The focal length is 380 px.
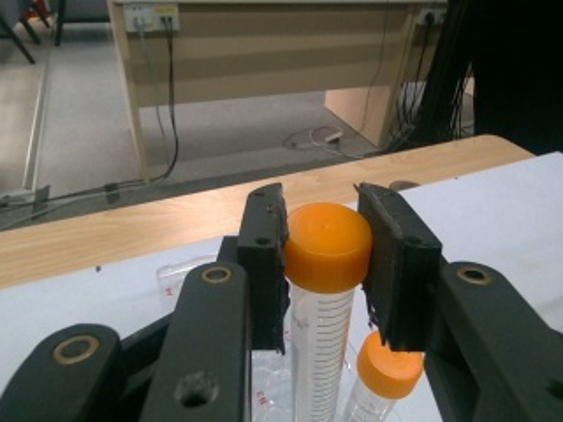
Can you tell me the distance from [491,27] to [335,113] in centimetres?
107.6

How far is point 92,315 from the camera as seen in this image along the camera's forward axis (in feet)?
0.891

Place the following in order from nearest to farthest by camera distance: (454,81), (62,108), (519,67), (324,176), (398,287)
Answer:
(398,287) → (324,176) → (519,67) → (454,81) → (62,108)

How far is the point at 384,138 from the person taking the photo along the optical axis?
1.877m

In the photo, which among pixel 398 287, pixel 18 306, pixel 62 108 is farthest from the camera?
pixel 62 108

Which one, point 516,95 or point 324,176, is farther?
point 516,95

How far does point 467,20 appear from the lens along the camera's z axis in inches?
49.19

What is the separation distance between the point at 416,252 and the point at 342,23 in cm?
158.6

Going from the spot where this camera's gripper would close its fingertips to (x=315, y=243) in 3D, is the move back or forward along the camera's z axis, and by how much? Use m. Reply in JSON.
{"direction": "back", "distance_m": 0.019}

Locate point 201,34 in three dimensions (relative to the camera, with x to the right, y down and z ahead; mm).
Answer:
(-277, -613, 1312)

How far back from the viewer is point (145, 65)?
4.279ft

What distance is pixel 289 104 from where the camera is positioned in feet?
7.698

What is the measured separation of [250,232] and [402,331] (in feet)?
0.129

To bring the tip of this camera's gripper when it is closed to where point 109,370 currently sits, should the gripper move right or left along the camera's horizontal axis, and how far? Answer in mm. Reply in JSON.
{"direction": "left", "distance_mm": 35}

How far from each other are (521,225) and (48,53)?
11.507 feet

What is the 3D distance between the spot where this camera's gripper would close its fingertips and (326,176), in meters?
0.368

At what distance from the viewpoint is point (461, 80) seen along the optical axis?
138.8 cm

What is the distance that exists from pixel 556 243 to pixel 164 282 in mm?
368

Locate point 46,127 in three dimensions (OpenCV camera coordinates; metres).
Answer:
(-1.204, -0.429, 1.934)

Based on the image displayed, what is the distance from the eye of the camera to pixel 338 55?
1.542 meters

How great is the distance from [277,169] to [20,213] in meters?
1.016

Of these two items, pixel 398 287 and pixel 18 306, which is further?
pixel 18 306

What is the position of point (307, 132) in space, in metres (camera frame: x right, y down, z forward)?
(0.137, -0.420, 2.049)

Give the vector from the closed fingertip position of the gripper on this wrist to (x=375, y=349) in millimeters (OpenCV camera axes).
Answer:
(21, 40, 14)

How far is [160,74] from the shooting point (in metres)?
1.336

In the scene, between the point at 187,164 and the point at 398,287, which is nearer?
the point at 398,287

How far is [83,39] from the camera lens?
3299 millimetres
